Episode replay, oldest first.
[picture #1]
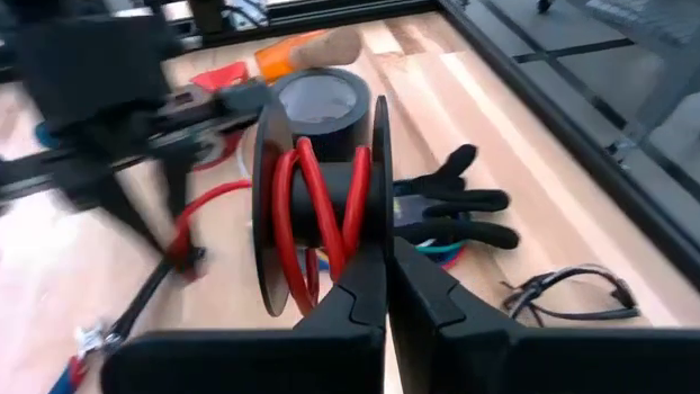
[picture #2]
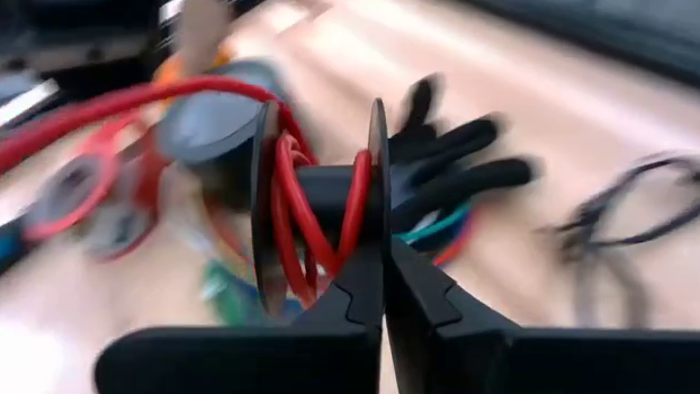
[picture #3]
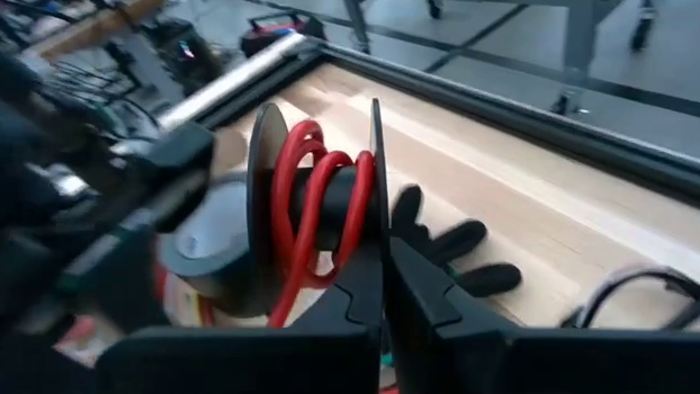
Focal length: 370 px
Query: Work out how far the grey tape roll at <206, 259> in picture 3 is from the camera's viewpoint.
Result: approximately 0.266 meters
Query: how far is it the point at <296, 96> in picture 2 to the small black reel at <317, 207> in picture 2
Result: approximately 0.282 meters
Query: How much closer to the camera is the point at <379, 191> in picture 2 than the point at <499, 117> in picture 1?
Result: 0.334 meters
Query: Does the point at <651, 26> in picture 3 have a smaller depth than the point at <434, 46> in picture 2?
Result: no
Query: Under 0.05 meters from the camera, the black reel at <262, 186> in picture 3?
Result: no
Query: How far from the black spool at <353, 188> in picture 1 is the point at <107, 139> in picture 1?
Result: approximately 0.147 meters
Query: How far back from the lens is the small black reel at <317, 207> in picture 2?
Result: approximately 0.115 meters
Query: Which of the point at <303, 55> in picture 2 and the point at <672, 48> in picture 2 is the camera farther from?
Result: the point at <303, 55> in picture 2
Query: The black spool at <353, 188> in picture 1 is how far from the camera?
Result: approximately 0.107 meters
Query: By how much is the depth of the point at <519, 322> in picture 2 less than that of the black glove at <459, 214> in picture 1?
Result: 0.131 meters
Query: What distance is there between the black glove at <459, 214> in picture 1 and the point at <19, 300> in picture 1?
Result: approximately 0.394 meters
